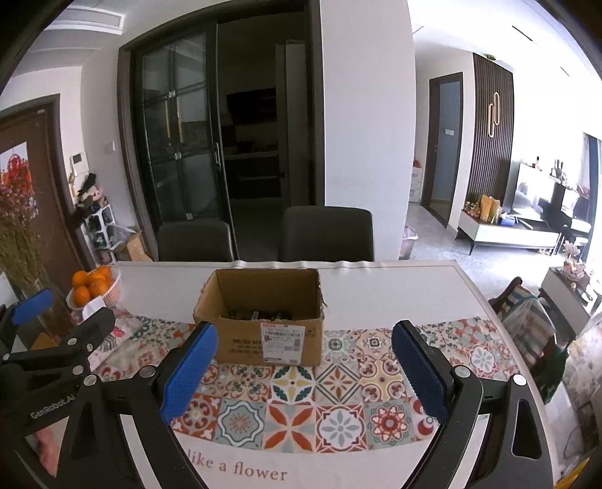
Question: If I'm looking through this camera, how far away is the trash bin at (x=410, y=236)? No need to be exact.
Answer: It's about 1.93 m away.

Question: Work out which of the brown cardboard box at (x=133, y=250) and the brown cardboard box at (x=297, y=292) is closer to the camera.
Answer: I'd say the brown cardboard box at (x=297, y=292).

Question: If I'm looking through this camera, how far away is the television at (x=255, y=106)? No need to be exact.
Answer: About 2.67 m from the camera.

